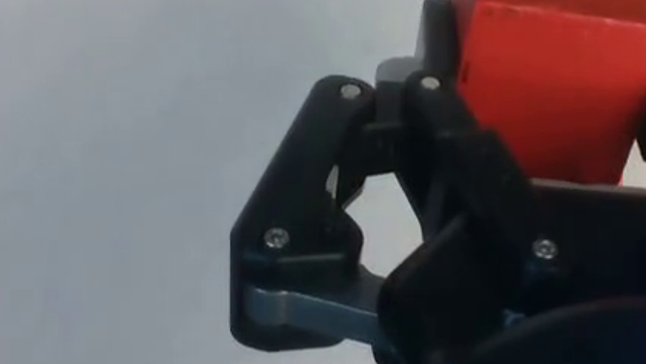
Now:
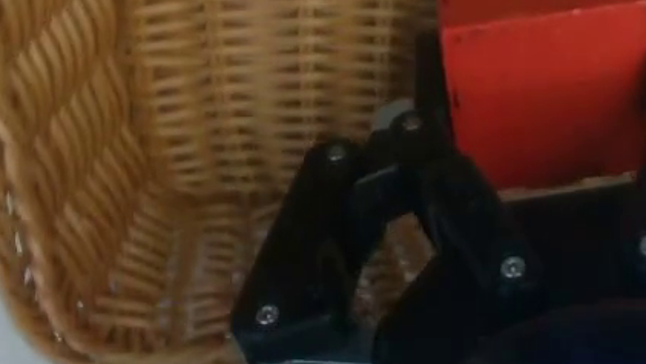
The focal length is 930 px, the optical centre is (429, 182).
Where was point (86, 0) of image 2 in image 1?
out of view
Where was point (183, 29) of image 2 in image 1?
out of view
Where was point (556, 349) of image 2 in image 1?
on the gripper
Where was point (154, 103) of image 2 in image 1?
out of view
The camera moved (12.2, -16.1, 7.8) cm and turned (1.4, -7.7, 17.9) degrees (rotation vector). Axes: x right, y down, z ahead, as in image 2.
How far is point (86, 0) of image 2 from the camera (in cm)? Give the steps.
Same point in image 1: out of view, so can't triangulate
Depth ~ 24.8 cm
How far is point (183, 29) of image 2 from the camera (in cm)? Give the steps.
Same point in image 1: out of view, so can't triangulate
Depth ~ 26.9 cm
